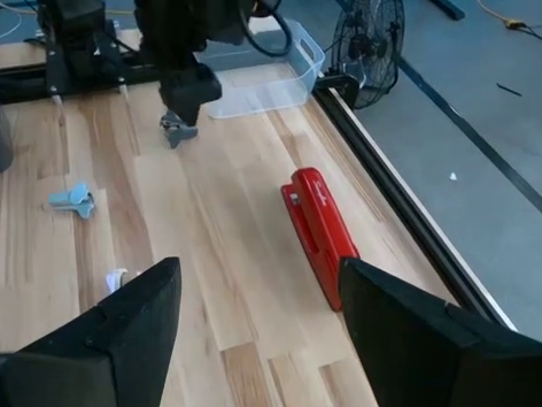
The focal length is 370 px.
The horizontal offset in the image from the tool tip to the stapler at pixel [328, 245] is 9.8 cm right.
